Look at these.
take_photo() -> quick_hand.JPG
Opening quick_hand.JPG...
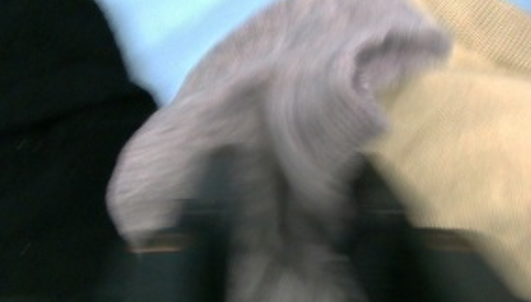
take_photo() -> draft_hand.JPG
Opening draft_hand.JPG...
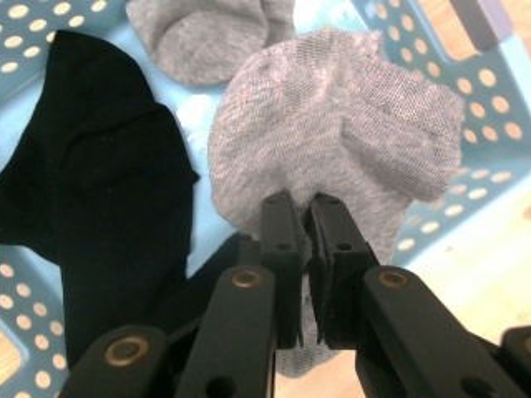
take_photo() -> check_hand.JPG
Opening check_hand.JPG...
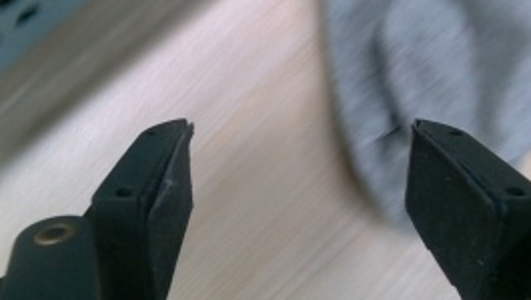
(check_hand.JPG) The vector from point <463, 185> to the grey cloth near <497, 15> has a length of 0.135 meters.
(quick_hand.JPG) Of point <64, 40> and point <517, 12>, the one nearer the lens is point <64, 40>.
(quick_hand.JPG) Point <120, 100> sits 0.115 meters from the camera.
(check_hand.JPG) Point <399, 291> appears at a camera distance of 0.176 meters.
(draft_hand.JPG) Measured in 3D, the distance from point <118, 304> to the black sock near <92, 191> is 0.074 meters.
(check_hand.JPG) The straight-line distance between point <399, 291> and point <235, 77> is 0.106 meters.
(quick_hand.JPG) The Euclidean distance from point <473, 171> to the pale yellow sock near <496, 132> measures 0.015 meters.
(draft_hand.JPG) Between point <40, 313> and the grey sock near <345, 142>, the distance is 0.208 meters.
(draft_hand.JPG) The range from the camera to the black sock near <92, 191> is 0.217 meters.
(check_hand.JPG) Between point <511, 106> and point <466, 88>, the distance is 0.021 meters.
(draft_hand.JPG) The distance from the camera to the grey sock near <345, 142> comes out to 0.118 meters.
